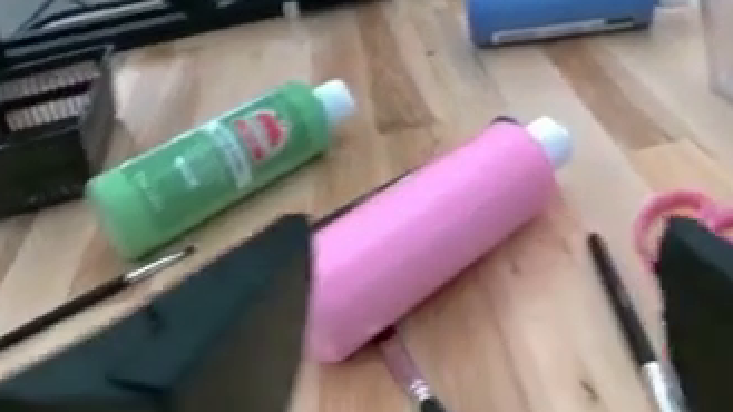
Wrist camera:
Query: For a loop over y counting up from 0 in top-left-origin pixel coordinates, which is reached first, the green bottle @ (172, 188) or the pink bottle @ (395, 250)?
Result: the green bottle
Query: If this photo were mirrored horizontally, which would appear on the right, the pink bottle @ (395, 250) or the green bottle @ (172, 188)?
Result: the green bottle
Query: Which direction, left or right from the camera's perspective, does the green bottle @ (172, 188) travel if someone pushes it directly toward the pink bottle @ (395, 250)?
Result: right
